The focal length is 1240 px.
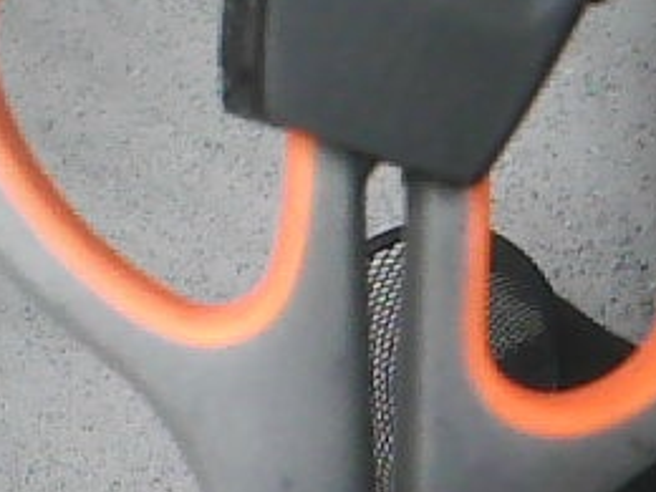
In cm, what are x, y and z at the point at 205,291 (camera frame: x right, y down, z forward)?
(-5.0, 1.9, 51.0)

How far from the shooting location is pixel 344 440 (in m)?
0.102

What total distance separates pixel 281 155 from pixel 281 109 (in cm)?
42.1

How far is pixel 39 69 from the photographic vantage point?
24.51 inches

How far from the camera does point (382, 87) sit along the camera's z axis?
0.297ft

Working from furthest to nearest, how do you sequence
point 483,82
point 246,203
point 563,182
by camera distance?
point 246,203 → point 563,182 → point 483,82

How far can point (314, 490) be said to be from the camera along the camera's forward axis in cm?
10.3

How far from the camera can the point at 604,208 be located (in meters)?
0.418

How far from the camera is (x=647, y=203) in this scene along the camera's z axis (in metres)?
0.409

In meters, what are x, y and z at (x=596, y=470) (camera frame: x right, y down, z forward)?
(0.022, 0.018, 0.100)

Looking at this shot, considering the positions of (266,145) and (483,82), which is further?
(266,145)

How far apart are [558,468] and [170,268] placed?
0.435 meters

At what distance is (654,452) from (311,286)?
0.103 feet

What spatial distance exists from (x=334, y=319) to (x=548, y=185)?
0.344 m

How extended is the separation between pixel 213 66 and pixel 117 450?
0.172m

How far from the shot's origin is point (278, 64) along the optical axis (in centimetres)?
9.1

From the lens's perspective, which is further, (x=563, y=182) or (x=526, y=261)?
(x=563, y=182)

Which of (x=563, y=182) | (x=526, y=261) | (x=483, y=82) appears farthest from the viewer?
(x=563, y=182)

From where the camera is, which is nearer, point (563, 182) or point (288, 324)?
point (288, 324)

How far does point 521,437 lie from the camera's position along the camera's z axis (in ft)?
0.330

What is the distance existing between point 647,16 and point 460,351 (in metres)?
0.359

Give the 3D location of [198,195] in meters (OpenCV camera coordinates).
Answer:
(-0.055, -0.021, 0.532)

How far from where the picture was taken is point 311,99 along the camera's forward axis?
0.300 ft
